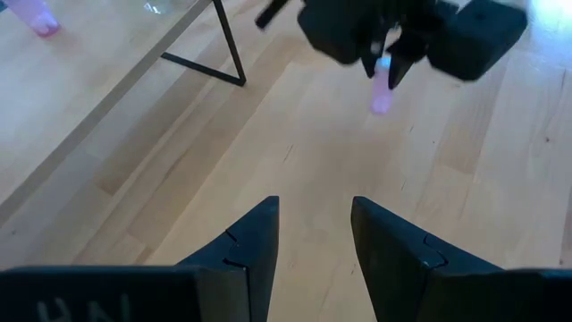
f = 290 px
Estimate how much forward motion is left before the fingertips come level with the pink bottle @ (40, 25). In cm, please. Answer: 21 centimetres.
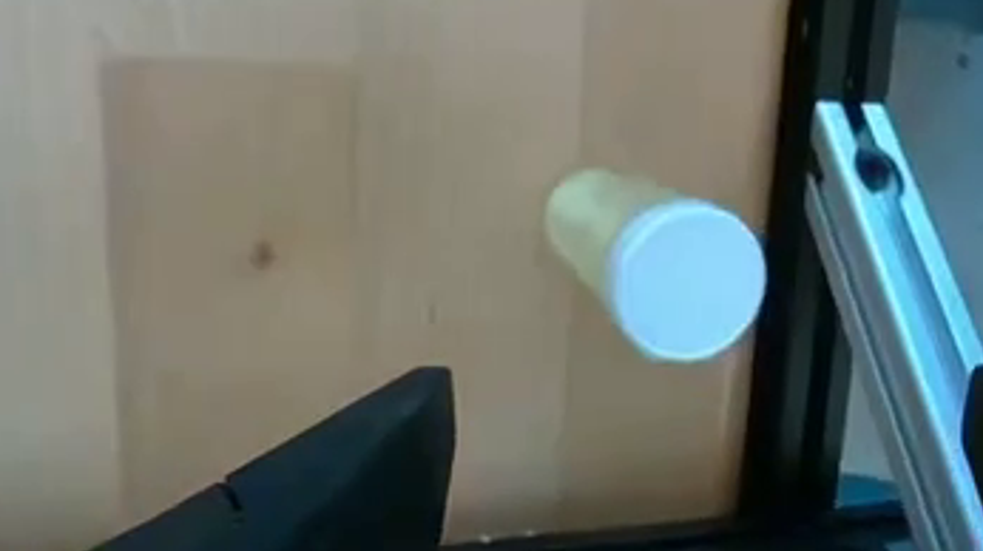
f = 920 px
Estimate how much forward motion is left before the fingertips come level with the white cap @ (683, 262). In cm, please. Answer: 5 centimetres.
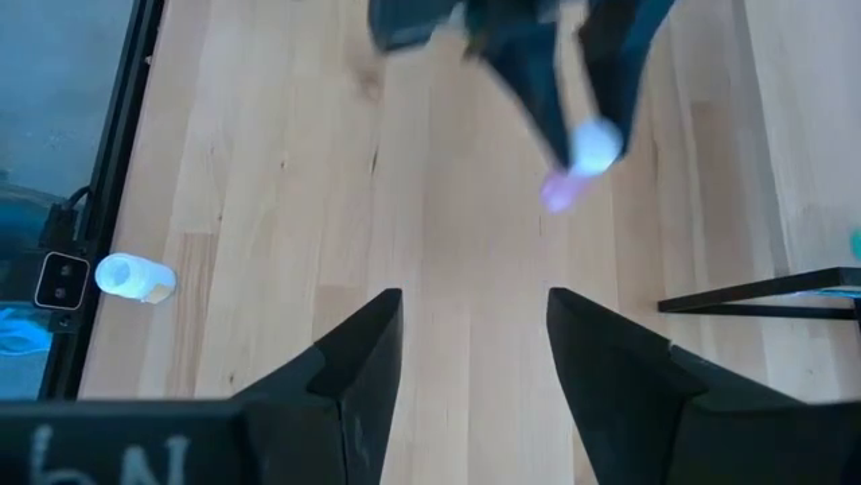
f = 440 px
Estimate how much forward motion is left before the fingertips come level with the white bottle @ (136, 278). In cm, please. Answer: 21 centimetres.
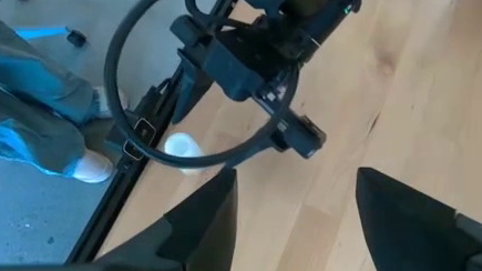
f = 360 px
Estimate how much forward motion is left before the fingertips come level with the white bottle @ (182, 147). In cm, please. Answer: 25 centimetres.
